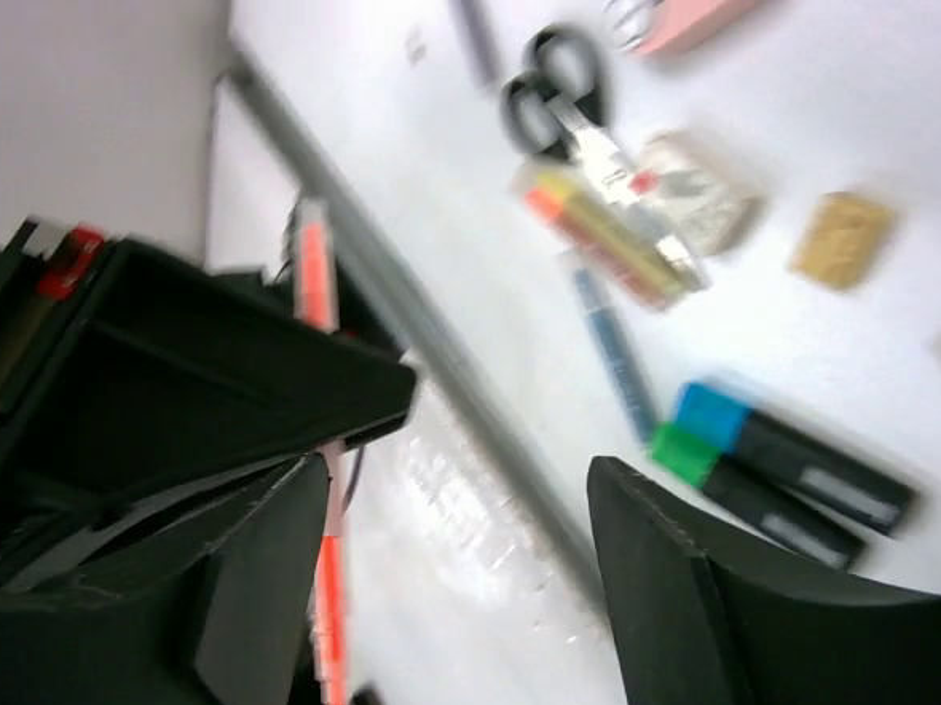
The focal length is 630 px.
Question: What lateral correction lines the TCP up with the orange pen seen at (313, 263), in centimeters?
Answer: left by 4.2

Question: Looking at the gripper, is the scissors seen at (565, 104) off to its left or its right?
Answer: right

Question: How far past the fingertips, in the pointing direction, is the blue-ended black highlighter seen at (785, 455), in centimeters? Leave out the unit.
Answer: 7.5

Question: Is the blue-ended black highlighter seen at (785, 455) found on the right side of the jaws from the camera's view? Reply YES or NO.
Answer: YES.

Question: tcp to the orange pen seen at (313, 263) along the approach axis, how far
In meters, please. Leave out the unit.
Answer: 0.064

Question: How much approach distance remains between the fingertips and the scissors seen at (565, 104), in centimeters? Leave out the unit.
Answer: 24.4

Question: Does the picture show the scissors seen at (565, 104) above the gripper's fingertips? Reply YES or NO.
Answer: YES.

